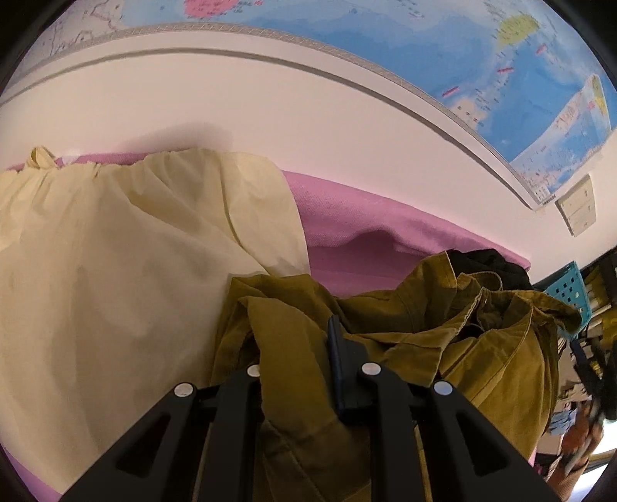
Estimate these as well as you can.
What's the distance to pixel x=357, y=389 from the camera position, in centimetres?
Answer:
About 7.4 centimetres from the camera.
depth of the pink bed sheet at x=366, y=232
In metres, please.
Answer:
Roughly 0.212 metres from the viewpoint.
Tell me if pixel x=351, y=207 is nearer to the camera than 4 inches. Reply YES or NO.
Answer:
NO
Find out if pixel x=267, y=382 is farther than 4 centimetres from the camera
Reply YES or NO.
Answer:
YES
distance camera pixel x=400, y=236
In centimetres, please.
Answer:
22.1 centimetres from the camera.
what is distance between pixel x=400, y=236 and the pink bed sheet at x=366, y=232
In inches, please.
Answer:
approx 1.5 inches
